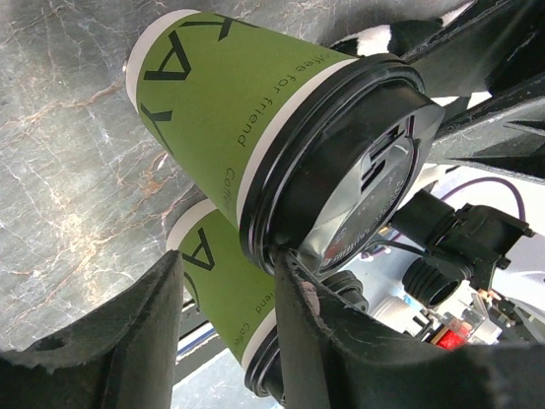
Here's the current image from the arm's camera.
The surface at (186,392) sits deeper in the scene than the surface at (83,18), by 28.7 cm.
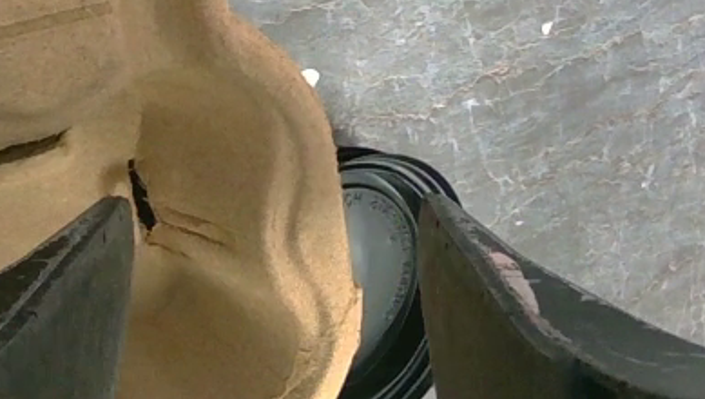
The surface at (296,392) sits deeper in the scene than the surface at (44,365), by 6.6 cm.
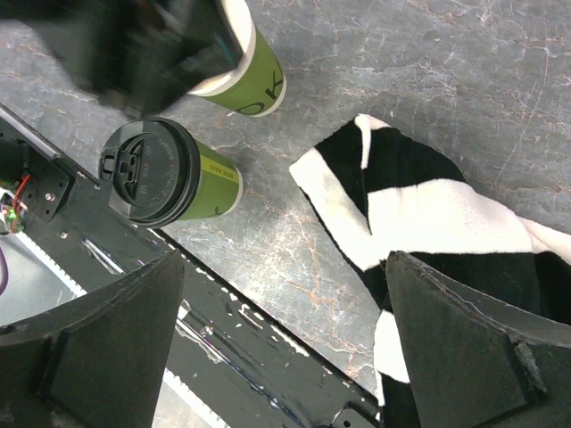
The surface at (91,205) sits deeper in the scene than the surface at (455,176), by 17.9 cm.
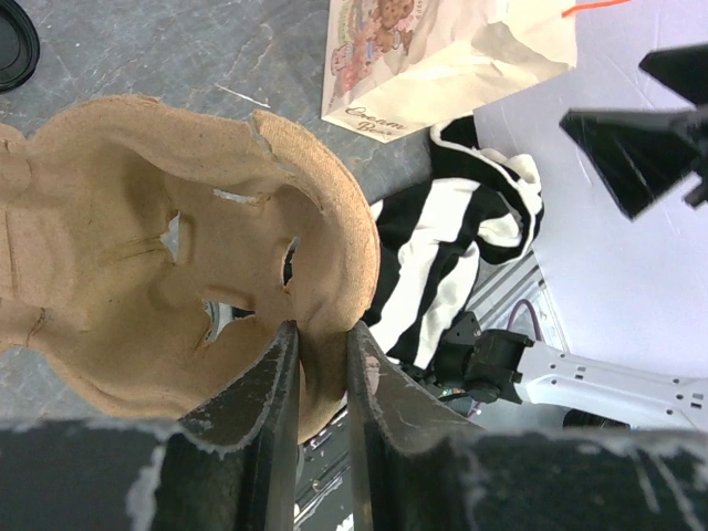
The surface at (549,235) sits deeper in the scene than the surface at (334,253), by 71.6 cm.
